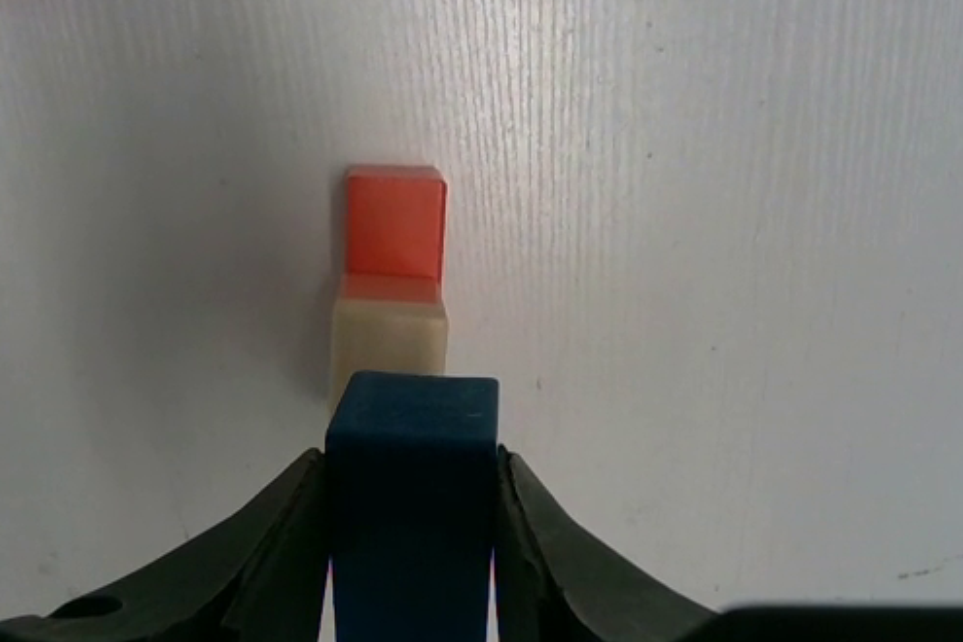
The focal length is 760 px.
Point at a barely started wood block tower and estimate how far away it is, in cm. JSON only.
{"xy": [392, 325], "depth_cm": 20.1}
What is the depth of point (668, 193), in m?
0.264
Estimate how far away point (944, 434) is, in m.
0.316
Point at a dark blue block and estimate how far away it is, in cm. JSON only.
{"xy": [413, 438], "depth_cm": 13.5}
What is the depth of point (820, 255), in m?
0.279
